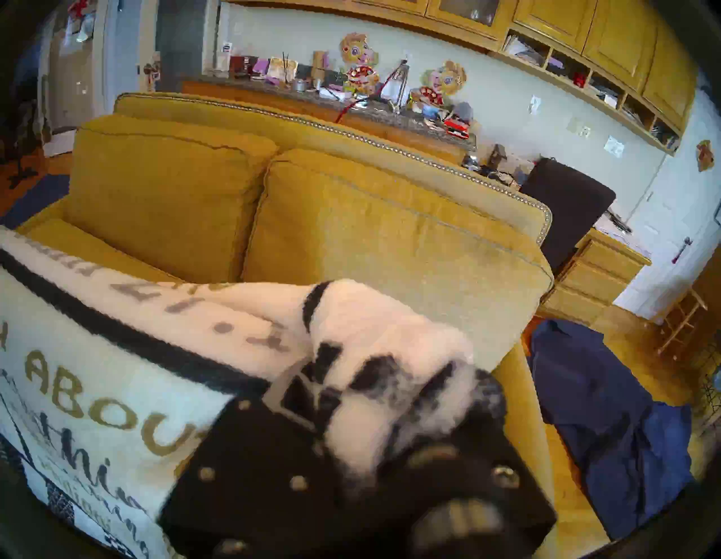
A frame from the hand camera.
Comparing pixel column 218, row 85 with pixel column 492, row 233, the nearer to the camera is pixel column 492, row 233.
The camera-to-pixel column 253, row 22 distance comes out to 5.3 feet.
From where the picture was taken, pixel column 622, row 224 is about 5.0 feet away.
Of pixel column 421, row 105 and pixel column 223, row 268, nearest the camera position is pixel column 223, row 268.
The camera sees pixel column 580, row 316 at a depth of 5.6 feet.
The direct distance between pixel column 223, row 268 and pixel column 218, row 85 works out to 4.6 feet.
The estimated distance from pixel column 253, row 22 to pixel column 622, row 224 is 9.6 feet.
